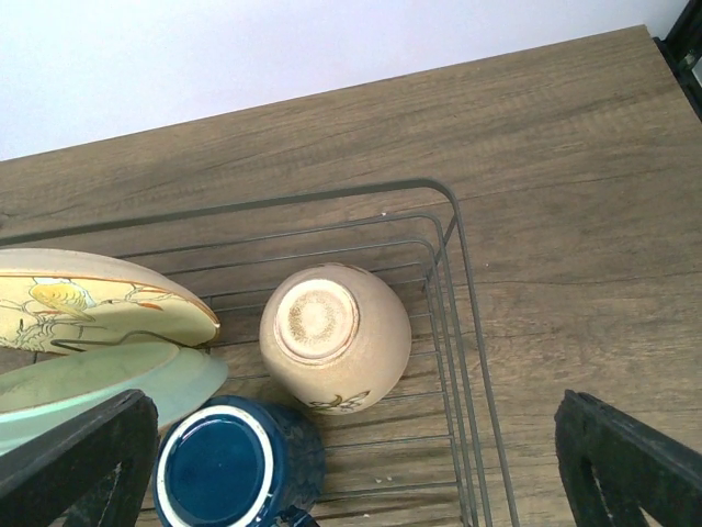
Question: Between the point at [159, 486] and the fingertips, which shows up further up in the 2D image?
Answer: The fingertips

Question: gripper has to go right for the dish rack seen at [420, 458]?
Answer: Yes

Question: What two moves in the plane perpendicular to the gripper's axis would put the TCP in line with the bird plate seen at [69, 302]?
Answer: Left 19.9 cm / down 7.9 cm

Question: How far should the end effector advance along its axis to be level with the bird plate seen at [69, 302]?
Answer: 18.3 cm

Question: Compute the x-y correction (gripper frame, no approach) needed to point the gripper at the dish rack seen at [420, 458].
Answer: Right 5.0 cm / down 19.6 cm

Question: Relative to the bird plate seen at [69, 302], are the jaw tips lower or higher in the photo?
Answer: Lower

